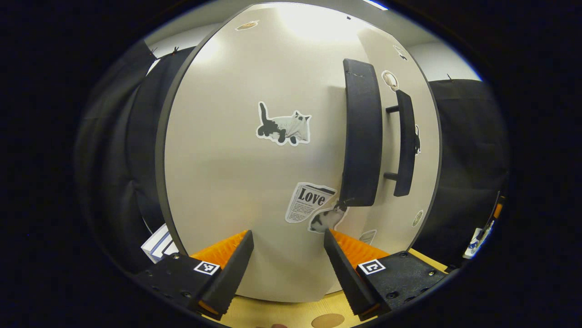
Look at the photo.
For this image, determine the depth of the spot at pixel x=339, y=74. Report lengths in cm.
14 cm.
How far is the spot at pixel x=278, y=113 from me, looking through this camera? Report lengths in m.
0.14 m.
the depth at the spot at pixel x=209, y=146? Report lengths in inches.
5 in.
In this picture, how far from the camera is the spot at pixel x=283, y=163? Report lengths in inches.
6 in.
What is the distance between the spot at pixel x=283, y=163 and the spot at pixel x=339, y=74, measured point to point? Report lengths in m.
0.15 m.
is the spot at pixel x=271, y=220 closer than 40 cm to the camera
Yes.
